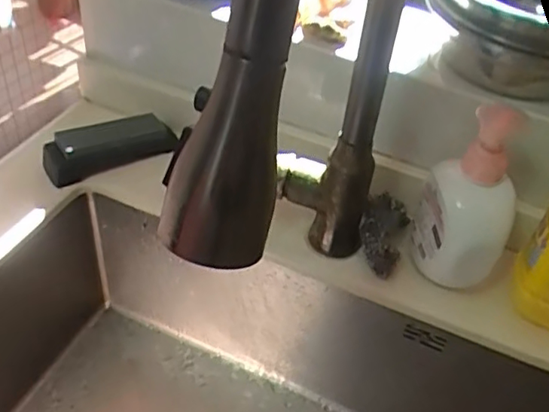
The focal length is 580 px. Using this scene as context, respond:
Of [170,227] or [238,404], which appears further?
[238,404]

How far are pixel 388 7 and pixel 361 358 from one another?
40.8 centimetres

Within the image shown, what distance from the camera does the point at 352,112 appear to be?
474 millimetres

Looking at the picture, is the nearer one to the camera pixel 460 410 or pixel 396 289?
pixel 396 289

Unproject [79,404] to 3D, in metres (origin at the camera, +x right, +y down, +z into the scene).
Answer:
(-0.220, 0.223, 0.652)

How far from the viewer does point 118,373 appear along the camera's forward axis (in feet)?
2.245

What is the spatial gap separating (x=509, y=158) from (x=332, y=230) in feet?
0.540

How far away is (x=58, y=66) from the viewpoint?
2.421 m

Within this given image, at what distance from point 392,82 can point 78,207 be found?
0.357 meters

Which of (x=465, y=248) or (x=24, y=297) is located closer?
(x=465, y=248)

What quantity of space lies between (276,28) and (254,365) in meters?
0.528

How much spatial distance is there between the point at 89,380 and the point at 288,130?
0.367m

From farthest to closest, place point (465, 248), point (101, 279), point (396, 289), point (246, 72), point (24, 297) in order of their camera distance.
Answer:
point (101, 279), point (24, 297), point (396, 289), point (465, 248), point (246, 72)

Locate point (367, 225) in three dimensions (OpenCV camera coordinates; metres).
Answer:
(0.089, 0.019, 0.563)

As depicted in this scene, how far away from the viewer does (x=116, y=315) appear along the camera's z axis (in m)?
0.737

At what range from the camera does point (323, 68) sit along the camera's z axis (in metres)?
0.610

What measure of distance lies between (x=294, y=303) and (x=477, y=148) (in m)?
0.250

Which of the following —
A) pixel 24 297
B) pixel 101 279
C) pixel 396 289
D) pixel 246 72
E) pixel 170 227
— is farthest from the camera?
pixel 101 279

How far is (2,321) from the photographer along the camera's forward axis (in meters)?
0.630

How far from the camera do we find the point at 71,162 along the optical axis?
60.5 cm

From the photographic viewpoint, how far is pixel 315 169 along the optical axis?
1.854 ft

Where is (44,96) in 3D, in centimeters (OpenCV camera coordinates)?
(-85.9, -40.8, 217.3)

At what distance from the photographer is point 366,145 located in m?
0.492
